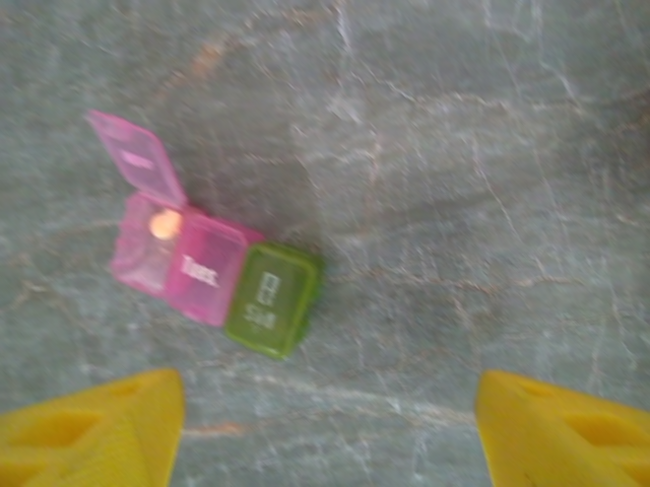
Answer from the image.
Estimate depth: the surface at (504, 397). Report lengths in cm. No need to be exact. roughly 8 cm
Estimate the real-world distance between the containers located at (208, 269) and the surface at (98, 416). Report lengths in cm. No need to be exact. roughly 9 cm
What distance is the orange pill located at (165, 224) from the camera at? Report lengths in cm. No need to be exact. roughly 17 cm
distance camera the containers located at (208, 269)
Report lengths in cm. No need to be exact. roughly 15 cm
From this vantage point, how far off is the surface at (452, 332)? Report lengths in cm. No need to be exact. roughly 16 cm
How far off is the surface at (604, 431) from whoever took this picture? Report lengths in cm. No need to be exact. roughly 7 cm
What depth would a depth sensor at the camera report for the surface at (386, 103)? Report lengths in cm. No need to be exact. roughly 15 cm
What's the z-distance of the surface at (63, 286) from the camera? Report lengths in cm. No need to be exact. roughly 20 cm
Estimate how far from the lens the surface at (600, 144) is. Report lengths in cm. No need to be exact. roughly 14 cm
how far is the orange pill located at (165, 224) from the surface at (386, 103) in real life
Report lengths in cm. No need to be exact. roughly 10 cm
